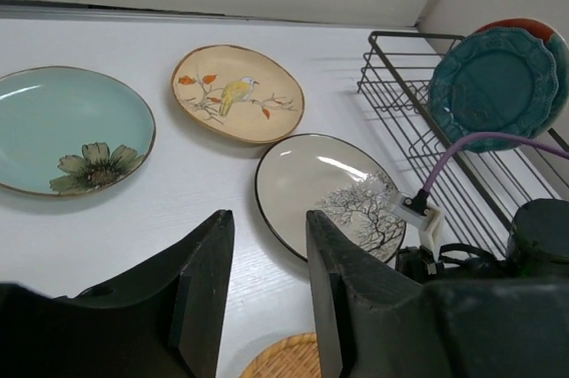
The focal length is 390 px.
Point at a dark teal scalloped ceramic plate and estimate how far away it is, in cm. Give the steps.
Pixel: (495, 83)
Edges: (429, 87), (557, 79)
Size in pixels = √((557 − 429)² + (87 − 79)²) = 128 px
True size ≈ 19.6 cm
Distance = focal length × true size / size in pixels = 390 × 19.6 / 128 = 59.7 cm
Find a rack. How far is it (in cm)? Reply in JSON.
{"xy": [499, 168], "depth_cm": 71.6}
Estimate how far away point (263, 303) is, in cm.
41.9
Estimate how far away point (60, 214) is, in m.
0.403
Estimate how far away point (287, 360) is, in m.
0.379
